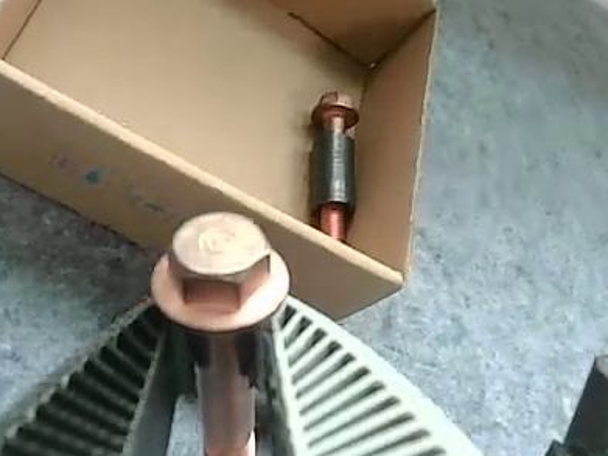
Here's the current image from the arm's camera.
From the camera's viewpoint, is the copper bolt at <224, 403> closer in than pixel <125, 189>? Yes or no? yes
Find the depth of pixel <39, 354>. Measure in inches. 8.4 inches
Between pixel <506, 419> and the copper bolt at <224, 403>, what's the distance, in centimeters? 21.6 centimeters
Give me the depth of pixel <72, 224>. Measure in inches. 9.3 inches
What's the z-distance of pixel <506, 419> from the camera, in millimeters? 310 millimeters
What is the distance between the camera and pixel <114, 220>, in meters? 0.237 meters
